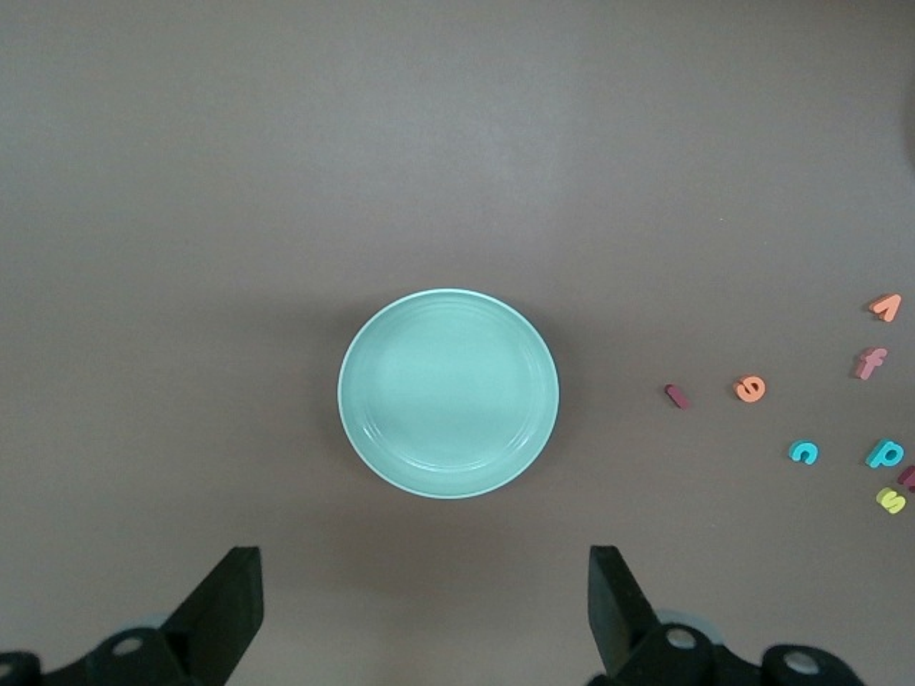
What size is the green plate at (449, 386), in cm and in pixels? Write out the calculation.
Real size ≈ 19.7 cm
Opposite edges: (372, 469), (524, 317)
Size in pixels = sqrt((524 - 372)^2 + (469 - 317)^2) = 215 px
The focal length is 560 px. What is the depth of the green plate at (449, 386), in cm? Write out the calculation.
Distance from the camera = focal length * real size / size in pixels = 560 * 19.7 / 215 = 51.3 cm
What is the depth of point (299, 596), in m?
0.571
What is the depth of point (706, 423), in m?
0.535
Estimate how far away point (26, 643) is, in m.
0.577
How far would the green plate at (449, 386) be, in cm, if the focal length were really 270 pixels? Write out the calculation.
Distance from the camera = focal length * real size / size in pixels = 270 * 19.7 / 215 = 24.7 cm
